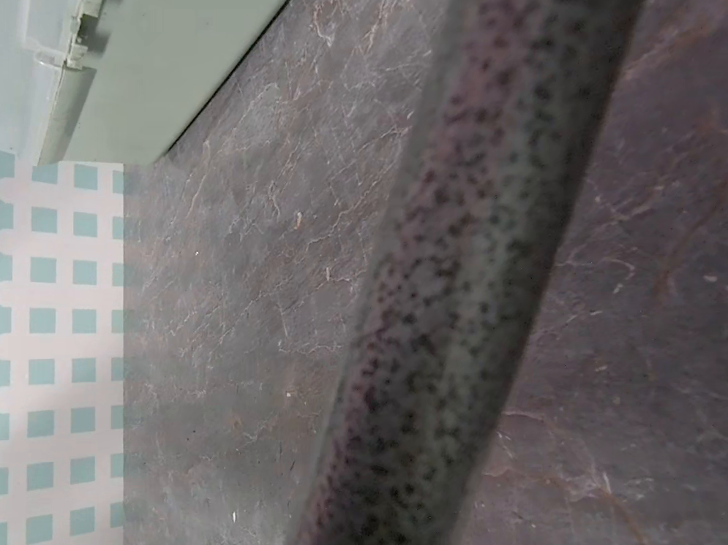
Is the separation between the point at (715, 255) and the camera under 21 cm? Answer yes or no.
Yes

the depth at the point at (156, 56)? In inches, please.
11.4 in

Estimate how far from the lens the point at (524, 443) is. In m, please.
0.165 m

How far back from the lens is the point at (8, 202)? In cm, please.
54.1 cm

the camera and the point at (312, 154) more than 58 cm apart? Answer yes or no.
No

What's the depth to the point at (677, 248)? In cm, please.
14.1 cm

